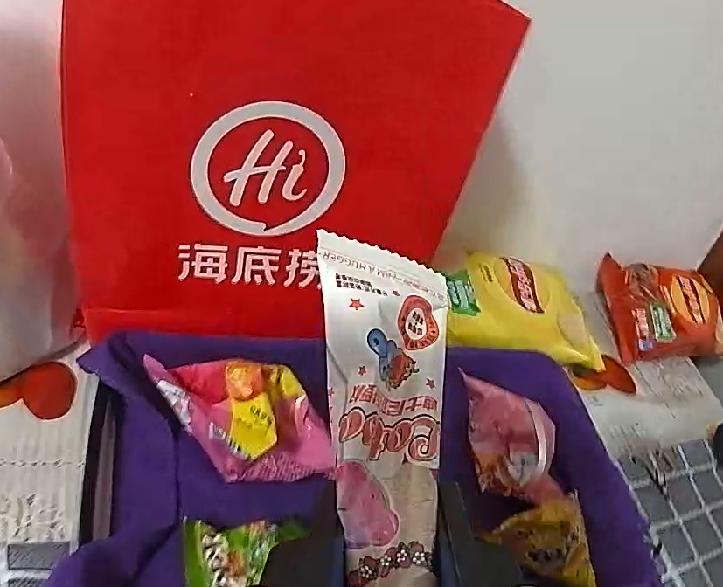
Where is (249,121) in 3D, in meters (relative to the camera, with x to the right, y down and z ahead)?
(-0.057, -0.088, 0.261)

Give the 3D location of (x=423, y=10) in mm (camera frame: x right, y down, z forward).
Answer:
(28, -138, 234)

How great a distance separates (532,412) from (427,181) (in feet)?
0.522

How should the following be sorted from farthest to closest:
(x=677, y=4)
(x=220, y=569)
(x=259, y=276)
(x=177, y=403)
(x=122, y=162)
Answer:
(x=677, y=4)
(x=259, y=276)
(x=177, y=403)
(x=122, y=162)
(x=220, y=569)

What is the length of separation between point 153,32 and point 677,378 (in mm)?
560

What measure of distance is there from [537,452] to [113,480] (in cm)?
25.7

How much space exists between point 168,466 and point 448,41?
0.914 ft

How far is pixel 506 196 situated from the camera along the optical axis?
472mm

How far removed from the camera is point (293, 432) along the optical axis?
28.4cm

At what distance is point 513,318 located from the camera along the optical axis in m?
0.431

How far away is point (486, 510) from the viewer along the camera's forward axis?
317mm

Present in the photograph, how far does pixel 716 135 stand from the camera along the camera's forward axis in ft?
1.533

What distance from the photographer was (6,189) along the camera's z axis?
272 millimetres

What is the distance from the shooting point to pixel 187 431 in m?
0.292

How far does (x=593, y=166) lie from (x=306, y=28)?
33.9 centimetres

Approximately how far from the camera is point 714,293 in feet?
1.944

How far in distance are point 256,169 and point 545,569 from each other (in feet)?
0.919

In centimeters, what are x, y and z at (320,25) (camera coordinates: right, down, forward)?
(-2.0, -12.8, 23.3)

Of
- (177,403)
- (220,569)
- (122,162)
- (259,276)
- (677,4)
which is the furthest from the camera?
(677,4)

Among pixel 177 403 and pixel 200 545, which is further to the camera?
pixel 177 403

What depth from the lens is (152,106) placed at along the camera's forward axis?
0.795 ft

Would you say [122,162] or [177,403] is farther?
[177,403]

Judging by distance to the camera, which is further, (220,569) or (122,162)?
(122,162)
